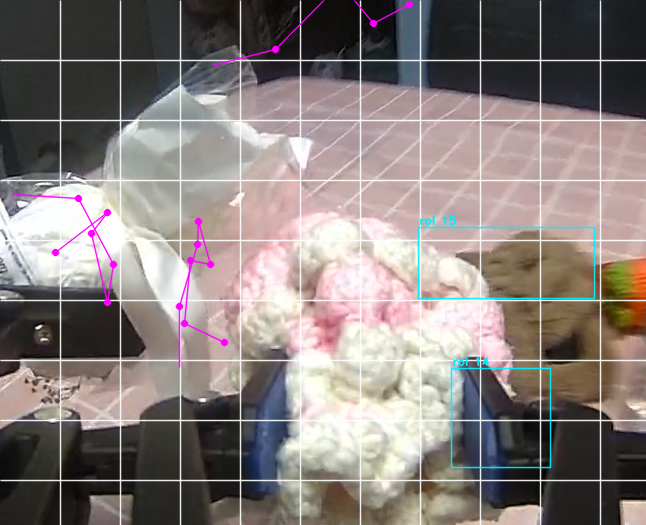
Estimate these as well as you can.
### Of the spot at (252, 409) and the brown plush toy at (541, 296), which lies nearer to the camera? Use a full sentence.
Of the spot at (252, 409) and the brown plush toy at (541, 296), the shallower in depth is the spot at (252, 409).

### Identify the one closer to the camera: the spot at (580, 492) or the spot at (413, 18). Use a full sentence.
Of the spot at (413, 18) and the spot at (580, 492), the one nearer the lens is the spot at (580, 492).

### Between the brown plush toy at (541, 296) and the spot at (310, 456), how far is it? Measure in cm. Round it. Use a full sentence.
The real-world distance between the spot at (310, 456) and the brown plush toy at (541, 296) is approximately 26cm.

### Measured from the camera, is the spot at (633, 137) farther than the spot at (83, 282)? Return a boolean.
true

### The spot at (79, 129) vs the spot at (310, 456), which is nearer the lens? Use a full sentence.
For the spot at (79, 129) versus the spot at (310, 456), closer to the camera is the spot at (310, 456).

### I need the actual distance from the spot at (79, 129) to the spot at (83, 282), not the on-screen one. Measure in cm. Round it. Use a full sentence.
The actual distance between the spot at (79, 129) and the spot at (83, 282) is close to 259cm.

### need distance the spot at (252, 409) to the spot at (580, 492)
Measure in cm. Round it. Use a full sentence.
The Euclidean distance from the spot at (252, 409) to the spot at (580, 492) measures 5cm.

